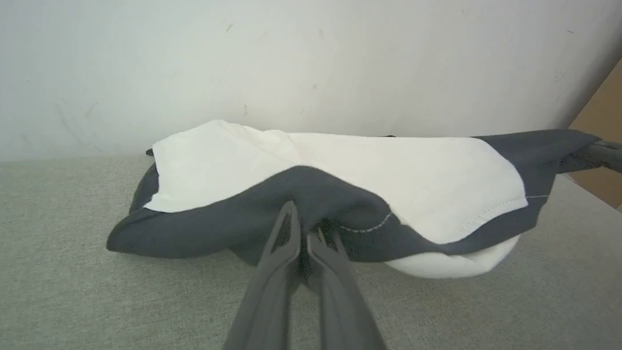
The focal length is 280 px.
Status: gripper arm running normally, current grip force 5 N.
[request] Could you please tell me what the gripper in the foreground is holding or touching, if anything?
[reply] A dark grey and white cloth item
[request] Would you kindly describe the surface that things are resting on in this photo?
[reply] It is a flat, greyish surface with a fine, fabric-like texture, set against a pale wall.
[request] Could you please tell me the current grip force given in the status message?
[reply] 5 N
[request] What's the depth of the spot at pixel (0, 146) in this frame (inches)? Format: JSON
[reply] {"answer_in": 16}
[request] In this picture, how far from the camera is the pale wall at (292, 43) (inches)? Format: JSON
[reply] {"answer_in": 18}
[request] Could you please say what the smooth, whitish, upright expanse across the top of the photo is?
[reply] A pale wall
